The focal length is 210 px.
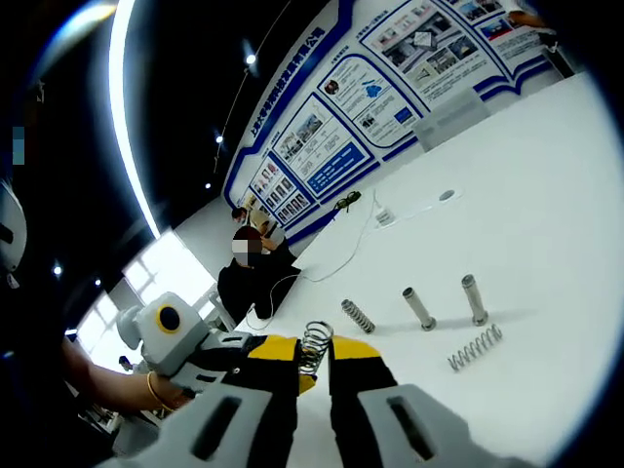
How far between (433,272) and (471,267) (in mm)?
59

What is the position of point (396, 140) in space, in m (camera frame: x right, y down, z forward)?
(0.855, -1.060, 1.867)

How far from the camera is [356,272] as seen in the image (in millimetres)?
421

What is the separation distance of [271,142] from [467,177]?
2955 millimetres

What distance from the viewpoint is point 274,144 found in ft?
9.14

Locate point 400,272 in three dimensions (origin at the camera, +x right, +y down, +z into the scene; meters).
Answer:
(0.135, 0.050, 0.305)

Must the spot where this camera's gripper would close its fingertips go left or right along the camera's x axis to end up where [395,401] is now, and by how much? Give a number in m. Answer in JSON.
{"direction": "right", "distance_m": 0.021}

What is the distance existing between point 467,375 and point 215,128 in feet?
13.02

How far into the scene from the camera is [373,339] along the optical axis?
0.23 meters

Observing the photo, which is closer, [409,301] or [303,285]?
[409,301]

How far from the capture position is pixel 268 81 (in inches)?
80.97

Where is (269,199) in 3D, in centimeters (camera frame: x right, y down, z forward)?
(-86.0, -77.8, 372.0)

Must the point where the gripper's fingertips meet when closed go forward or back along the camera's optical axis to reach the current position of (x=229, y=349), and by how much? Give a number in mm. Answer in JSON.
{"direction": "forward", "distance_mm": 30}

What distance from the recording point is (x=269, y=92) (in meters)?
2.18

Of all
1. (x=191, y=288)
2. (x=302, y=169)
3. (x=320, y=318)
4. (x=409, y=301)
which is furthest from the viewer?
(x=191, y=288)

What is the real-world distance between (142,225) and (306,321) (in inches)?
177.87

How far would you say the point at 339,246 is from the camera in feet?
2.11

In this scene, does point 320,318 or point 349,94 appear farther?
point 349,94

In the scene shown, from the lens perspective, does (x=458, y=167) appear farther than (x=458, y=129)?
No

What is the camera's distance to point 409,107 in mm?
1539

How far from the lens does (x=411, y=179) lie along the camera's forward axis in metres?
0.66

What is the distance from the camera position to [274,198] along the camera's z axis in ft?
11.89

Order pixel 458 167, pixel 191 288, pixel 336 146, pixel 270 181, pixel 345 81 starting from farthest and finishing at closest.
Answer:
pixel 191 288
pixel 270 181
pixel 336 146
pixel 345 81
pixel 458 167

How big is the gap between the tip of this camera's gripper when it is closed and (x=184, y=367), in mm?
133

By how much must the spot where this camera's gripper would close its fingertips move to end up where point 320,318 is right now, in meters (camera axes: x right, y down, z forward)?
(0.005, 0.083, 0.240)

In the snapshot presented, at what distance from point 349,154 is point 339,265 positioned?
2.13 meters

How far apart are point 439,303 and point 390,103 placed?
2.11 m
